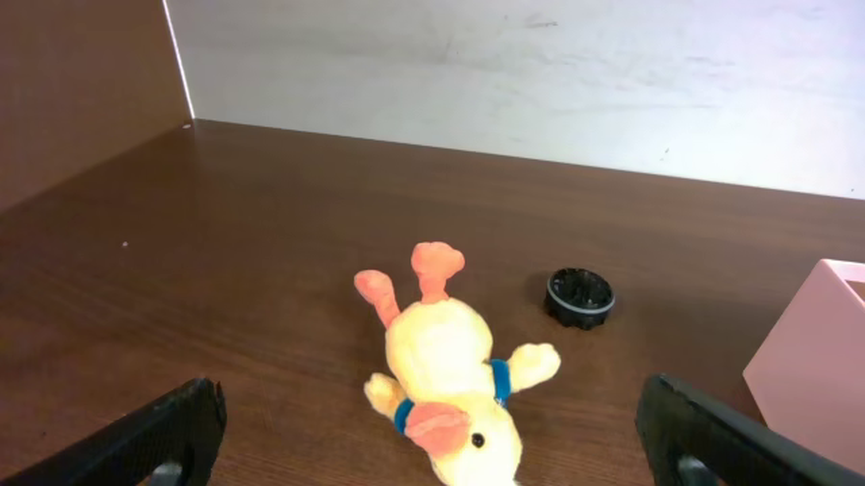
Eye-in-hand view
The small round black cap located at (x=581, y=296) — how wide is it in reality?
Approx. 0.054 m.
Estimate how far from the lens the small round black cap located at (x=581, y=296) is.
Approx. 0.355 m.
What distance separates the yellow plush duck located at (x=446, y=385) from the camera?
Approx. 0.241 m.
